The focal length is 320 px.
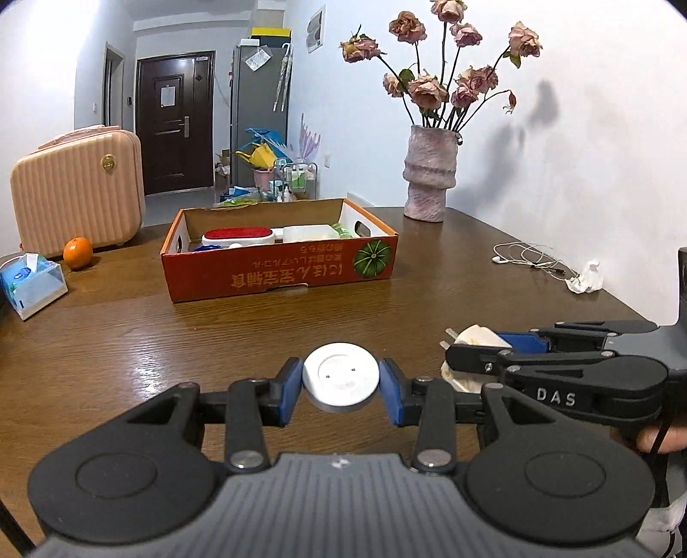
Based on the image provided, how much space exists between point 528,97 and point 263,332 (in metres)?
0.815

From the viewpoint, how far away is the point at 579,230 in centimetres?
57.0

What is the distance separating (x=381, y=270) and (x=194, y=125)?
15.423ft

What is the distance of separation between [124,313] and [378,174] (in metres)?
1.299

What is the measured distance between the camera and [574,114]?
1.648ft

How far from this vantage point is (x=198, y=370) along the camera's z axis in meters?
0.290

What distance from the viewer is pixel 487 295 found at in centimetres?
46.6

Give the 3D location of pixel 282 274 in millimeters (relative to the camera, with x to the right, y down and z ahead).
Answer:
(-79, -16, 423)

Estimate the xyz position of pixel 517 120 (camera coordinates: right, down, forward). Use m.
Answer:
(0.458, -0.430, 0.664)

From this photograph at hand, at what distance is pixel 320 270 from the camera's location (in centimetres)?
44.0

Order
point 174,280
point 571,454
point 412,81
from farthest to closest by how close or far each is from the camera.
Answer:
1. point 412,81
2. point 174,280
3. point 571,454

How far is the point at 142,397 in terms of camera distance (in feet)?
0.809

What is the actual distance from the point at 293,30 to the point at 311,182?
5.972 feet

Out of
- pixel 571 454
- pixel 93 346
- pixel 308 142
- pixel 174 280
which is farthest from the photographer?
pixel 308 142

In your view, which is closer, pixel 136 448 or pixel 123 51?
pixel 136 448

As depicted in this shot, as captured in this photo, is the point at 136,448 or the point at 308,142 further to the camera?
the point at 308,142

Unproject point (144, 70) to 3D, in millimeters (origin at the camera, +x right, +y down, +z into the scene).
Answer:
(-2832, -3096, 3155)

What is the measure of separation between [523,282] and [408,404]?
52.9 cm

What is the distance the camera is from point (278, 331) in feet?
1.179

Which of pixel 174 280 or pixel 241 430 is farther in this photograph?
pixel 174 280

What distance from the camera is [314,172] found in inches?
85.47

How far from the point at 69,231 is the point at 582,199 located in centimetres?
109.3

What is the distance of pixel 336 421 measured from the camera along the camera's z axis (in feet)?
0.833
